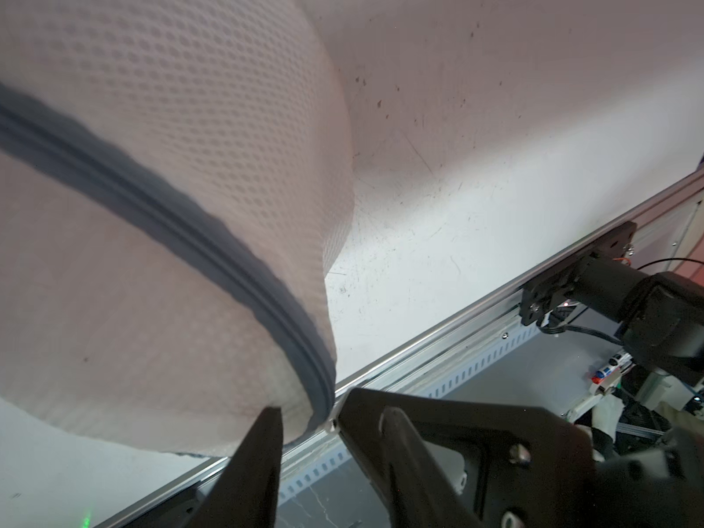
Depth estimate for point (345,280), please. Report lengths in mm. 235 mm
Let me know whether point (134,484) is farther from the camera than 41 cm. no
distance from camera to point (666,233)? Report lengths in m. 0.513 m
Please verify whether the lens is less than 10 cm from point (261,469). yes
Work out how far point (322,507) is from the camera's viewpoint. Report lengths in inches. 15.2 in
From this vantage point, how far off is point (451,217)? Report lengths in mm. 260 mm
